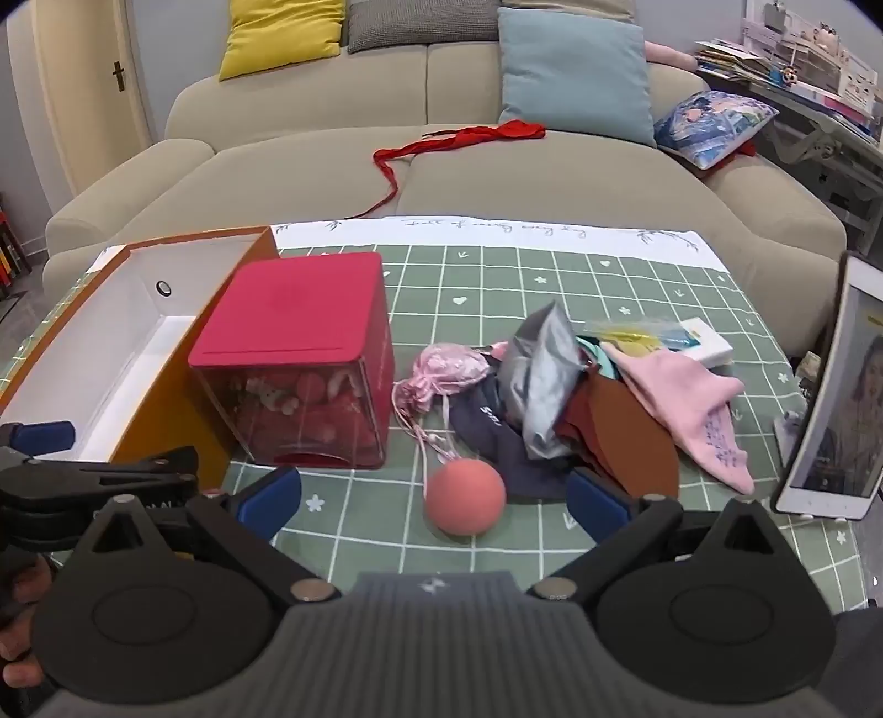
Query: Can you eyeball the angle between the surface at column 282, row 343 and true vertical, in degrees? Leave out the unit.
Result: 89
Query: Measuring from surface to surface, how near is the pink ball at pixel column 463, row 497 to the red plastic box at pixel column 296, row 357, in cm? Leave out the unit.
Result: 5
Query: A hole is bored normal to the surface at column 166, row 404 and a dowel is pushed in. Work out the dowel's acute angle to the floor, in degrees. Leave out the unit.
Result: 3
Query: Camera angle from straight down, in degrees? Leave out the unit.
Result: 45
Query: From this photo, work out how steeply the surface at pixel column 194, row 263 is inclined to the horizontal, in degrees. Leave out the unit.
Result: 89
